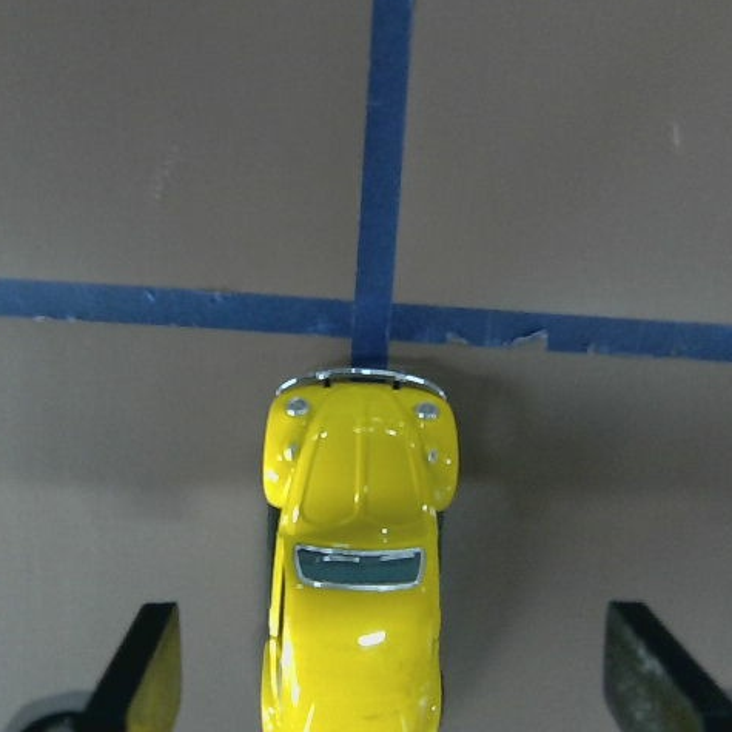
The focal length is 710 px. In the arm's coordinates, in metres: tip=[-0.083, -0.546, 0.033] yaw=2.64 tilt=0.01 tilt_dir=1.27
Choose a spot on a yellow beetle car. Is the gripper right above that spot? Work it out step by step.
Yellow beetle car: at (361, 607)
Going straight down, the gripper lands at: (387, 621)
Offset right in the image ≈ -0.006 m
Offset up in the image ≈ 0.004 m
Image right, in the arm's axes = (cos(yaw), sin(yaw)) = (cos(2.64), sin(2.64)) = (-0.877, 0.481)
Image up, in the arm's axes = (-sin(yaw), cos(yaw)) = (-0.481, -0.877)
Move = offset right × image right + offset up × image up = -0.006 × (-0.877, 0.481) + 0.004 × (-0.481, -0.877) = (0.003, -0.006) m
Target = tip + move = (-0.083, -0.546) + (0.003, -0.006) = (-0.080, -0.552) m
Distance to move = √(0.003² + (-0.006)²) = 0.007 m
Lined up (within 0.02 m)? 0.007 < 0.02, so yes
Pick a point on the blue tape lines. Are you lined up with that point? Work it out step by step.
Blue tape lines: at (384, 162)
Going straight down, the gripper lands at: (387, 621)
Offset right in the image ≈ 0.003 m
Offset up in the image ≈ 0.105 m
Image right, in the arm's axes = (cos(yaw), sin(yaw)) = (cos(2.64), sin(2.64)) = (-0.877, 0.481)
Image up, in the arm's axes = (-sin(yaw), cos(yaw)) = (-0.481, -0.877)
Move = offset right × image right + offset up × image up = 0.003 × (-0.877, 0.481) + 0.105 × (-0.481, -0.877) = (-0.053, -0.091) m
Target = tip + move = (-0.083, -0.546) + (-0.053, -0.091) = (-0.136, -0.637) m
Distance to move = √((-0.053)² + (-0.091)²) = 0.105 m
Lined up (within 0.02 m)? 0.105 ≥ 0.02, so no
